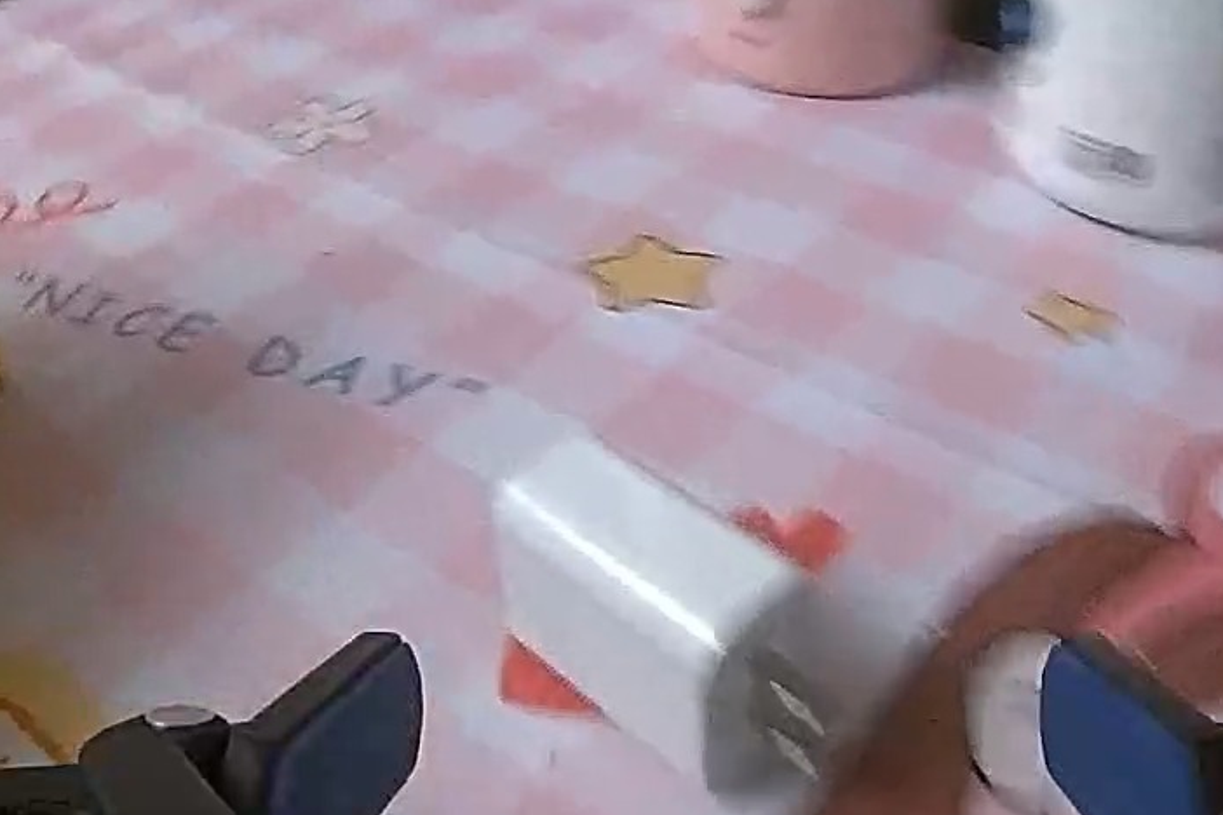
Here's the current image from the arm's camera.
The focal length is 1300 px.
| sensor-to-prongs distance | 216 millimeters |
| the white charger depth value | 198 millimeters |
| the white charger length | 77 millimeters |
